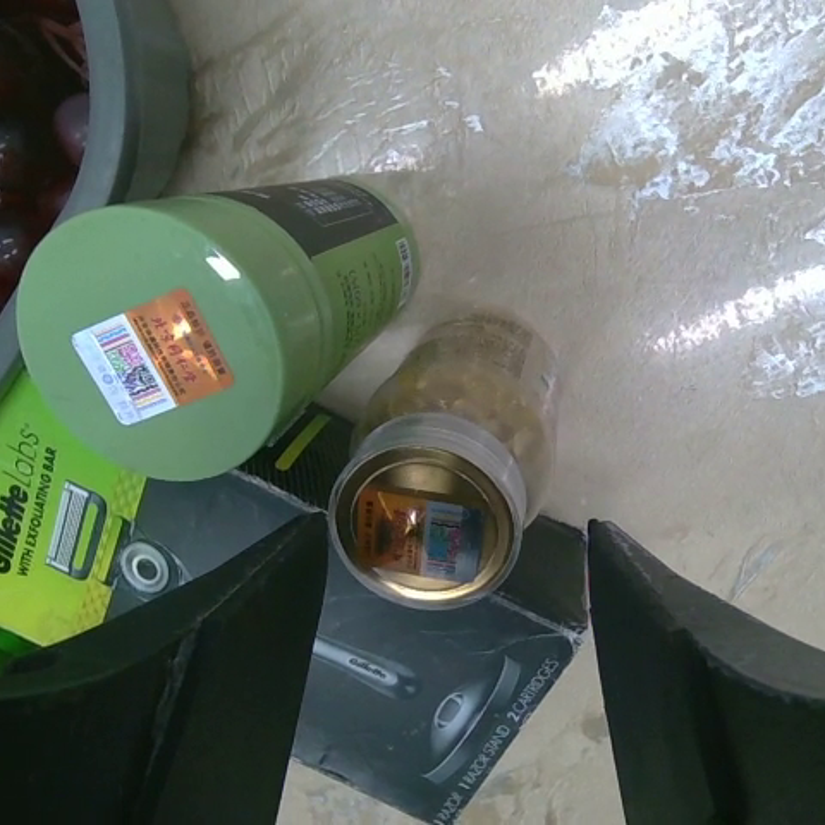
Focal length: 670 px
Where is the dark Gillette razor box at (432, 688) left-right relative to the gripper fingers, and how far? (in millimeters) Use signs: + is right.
-10
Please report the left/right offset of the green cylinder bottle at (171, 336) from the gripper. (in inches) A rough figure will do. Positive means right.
-2
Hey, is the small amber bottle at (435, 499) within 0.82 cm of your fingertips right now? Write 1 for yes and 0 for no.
0
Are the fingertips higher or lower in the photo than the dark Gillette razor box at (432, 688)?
higher
